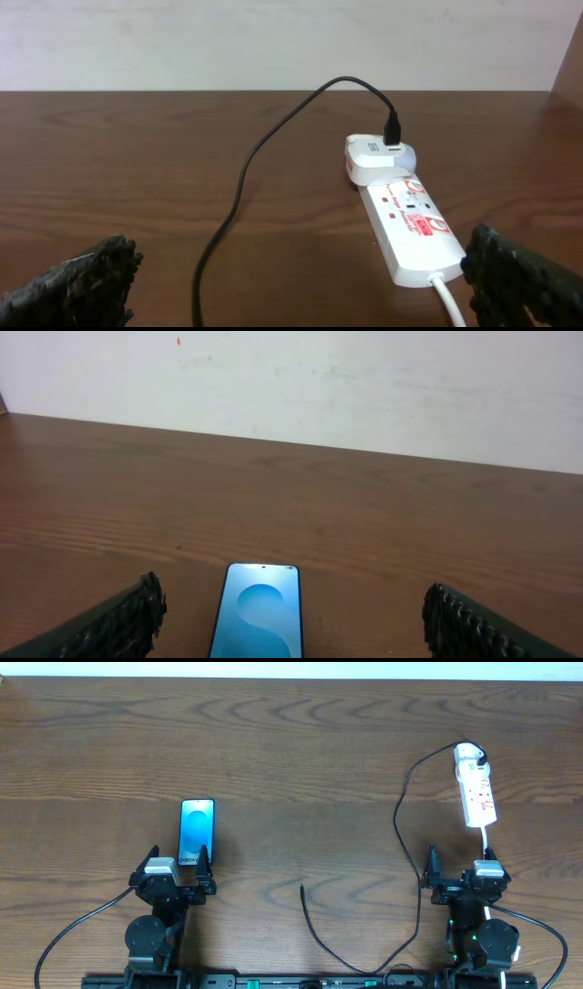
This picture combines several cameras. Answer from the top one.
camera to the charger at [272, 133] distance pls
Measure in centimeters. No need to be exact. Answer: 46
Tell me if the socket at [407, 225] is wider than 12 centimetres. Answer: no
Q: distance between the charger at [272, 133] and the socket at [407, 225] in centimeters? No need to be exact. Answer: 23
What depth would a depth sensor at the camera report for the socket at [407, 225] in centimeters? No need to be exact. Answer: 30
